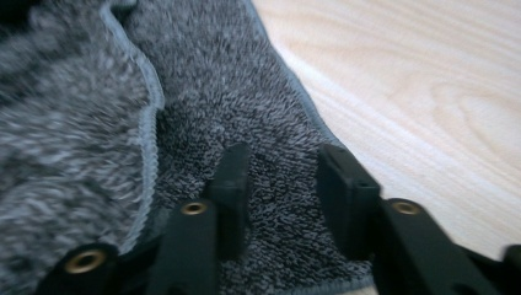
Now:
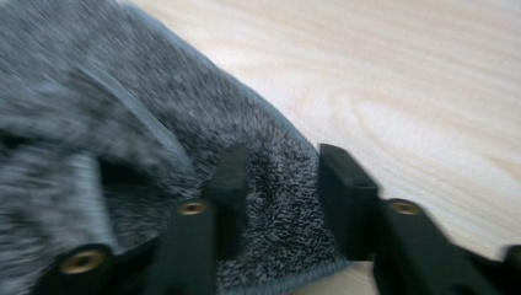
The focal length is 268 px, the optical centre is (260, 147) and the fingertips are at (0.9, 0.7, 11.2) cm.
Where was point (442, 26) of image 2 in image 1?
out of view
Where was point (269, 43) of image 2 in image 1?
[364, 24]
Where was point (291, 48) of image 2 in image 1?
[389, 33]
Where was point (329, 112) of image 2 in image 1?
[433, 104]
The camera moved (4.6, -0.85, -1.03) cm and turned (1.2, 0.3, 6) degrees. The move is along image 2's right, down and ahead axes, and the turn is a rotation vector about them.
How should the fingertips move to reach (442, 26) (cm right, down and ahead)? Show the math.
In image 1: out of view, so can't triangulate
Estimated depth ~ 16.4 cm
Right of the camera ~ 11.3 cm
Down from the camera ~ -7.5 cm
Offset = (right, down, depth) - fingertips = (11.3, -7.5, 16.4) - (0.9, 0.7, 11.2) = (10.4, -8.2, 5.2) cm
If I closed now, would that point be between the fingertips? no
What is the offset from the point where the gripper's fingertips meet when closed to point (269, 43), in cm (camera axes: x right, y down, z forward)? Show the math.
In image 1: (364, 24)
Lens distortion: small
Corrected for the turn = (364, 24) rotated by (-1.2, -0.3, -6) degrees = (348, 21)
Disparity in x = 348 - 269 = 79 px
Pixels from centre = 348 - 260 = 88 px
Depth = (focal length * move right - pixels from centre * move ahead) / disparity = (268 * 4.6 - 88 * (-1.03)) / 79 = (1232.8 - (-90.64)) / 79 = 1323.44 / 79 = 16.8 cm
Right of the camera = (x - centre x) * depth / focal length = (269 - 260) * 16.8 / 268 = 0.6 cm
Down from the camera = (y - centre y) * depth / focal length = (43 - 147) * 16.8 / 268 = -6.5 cm
Offset = (right, down, depth) - fingertips = (0.6, -6.5, 16.8) - (0.9, 0.7, 11.2) = (-0.3, -7.2, 5.6) cm
If I closed now, would that point be between the fingertips? no
